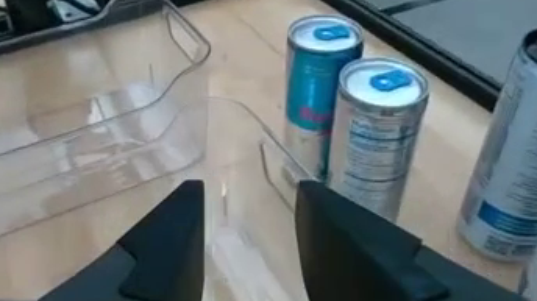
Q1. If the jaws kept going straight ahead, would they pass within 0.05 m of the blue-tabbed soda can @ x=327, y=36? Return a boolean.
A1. false

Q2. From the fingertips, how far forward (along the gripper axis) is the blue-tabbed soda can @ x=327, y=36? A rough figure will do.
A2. approximately 0.25 m

